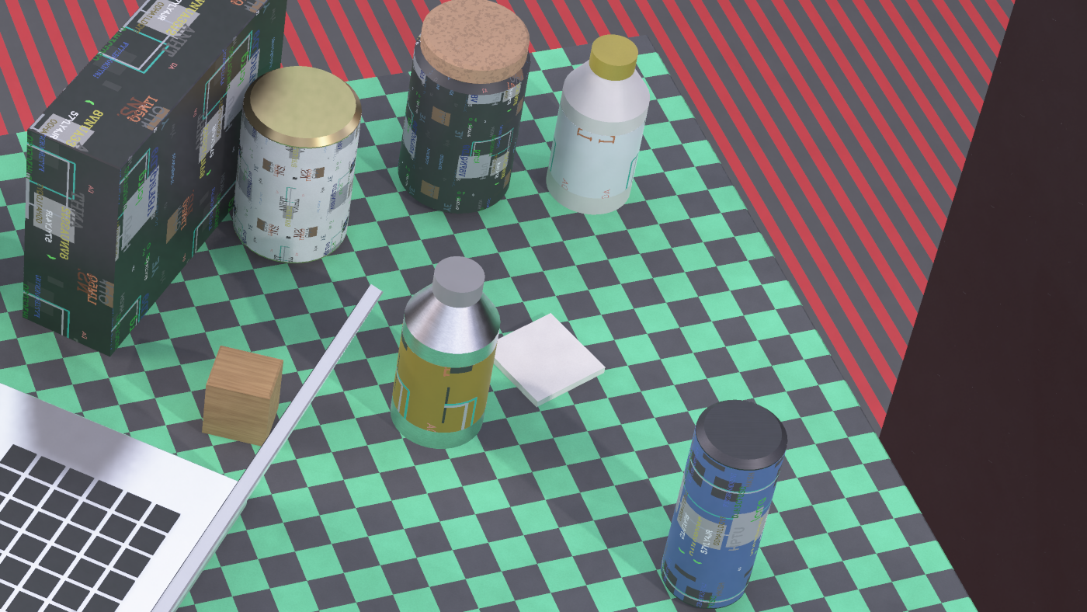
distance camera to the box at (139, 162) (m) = 1.90
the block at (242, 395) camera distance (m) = 1.93
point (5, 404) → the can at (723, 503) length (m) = 0.44
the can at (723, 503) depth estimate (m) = 1.84
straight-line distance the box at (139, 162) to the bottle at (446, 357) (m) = 0.21
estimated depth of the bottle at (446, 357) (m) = 1.92
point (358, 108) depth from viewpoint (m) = 2.02
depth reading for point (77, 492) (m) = 1.90
